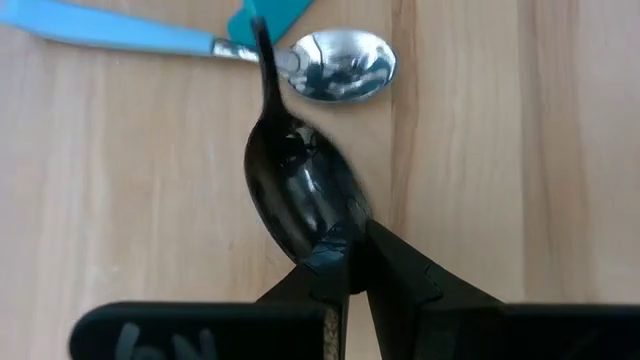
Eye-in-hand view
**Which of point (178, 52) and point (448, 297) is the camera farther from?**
Point (178, 52).

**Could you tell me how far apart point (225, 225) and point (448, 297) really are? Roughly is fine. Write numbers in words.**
Nine centimetres.

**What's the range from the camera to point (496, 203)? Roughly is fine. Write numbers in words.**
Eleven centimetres.

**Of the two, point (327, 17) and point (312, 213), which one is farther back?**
Point (327, 17).

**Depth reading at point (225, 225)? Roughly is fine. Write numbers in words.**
Twelve centimetres.

